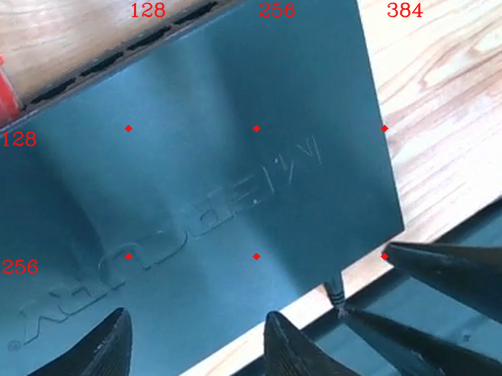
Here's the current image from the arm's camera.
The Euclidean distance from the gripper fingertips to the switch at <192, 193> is 3.8 centimetres.
